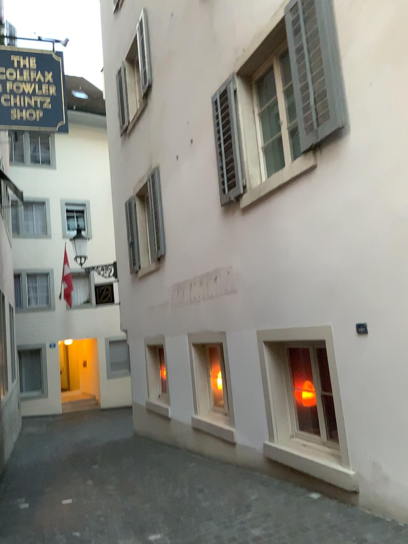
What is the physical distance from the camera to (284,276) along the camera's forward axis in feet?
14.4

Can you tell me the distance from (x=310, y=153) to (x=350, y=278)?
1171 millimetres

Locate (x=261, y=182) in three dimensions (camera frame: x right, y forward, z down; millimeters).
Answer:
(608, 4730, -869)

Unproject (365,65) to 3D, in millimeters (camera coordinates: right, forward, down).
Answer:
(1200, 3354, -1480)

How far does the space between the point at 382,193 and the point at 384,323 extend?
3.04 feet

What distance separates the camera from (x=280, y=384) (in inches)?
187

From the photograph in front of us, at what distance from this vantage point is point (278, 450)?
450 cm

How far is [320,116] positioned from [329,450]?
287cm

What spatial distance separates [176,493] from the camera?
4.56 metres

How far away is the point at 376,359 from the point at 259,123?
2.80 m

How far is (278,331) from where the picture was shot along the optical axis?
14.9 ft

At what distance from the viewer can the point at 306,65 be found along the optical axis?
3854mm

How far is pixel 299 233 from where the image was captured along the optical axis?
4.14 m

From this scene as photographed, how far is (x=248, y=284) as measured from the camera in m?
4.91

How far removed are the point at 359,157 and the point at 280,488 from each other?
10.0 ft

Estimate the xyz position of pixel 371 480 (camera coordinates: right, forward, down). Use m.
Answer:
(1.27, 3.41, 1.61)

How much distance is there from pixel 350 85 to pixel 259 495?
359 centimetres

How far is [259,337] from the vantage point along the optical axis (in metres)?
4.85
